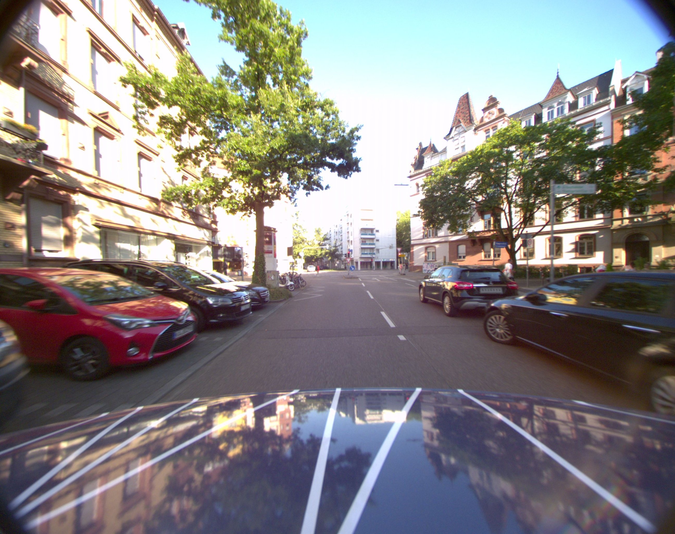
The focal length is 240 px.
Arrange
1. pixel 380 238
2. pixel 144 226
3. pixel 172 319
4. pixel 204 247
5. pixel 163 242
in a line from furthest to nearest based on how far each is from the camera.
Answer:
1. pixel 380 238
2. pixel 204 247
3. pixel 163 242
4. pixel 144 226
5. pixel 172 319

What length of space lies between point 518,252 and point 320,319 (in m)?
24.8

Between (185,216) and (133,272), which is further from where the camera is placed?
(185,216)

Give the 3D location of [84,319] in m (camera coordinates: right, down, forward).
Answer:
(-3.50, 0.68, 3.26)

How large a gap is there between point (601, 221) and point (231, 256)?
158 ft

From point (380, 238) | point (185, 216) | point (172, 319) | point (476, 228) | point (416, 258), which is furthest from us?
point (380, 238)

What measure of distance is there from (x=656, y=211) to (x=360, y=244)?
5197cm

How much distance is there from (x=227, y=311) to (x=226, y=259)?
3837cm

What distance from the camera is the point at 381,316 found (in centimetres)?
776

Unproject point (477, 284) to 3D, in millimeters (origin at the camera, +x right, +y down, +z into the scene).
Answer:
(3650, 381, 6215)

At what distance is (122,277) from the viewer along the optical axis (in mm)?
5535

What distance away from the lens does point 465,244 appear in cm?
3459

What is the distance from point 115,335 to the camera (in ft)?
10.5

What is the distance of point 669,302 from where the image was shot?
7.19 ft

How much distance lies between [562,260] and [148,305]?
35.7 metres

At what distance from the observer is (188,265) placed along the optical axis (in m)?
18.2

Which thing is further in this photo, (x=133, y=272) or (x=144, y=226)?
(x=144, y=226)

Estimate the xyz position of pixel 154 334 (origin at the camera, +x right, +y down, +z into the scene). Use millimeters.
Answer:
(-2801, 991, 3606)

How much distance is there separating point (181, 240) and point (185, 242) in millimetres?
2926

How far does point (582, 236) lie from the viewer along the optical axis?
24.9 metres

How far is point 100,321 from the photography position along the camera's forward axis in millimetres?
3382

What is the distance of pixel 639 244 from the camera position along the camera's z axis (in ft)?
72.2

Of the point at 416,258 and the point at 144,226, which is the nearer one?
the point at 144,226
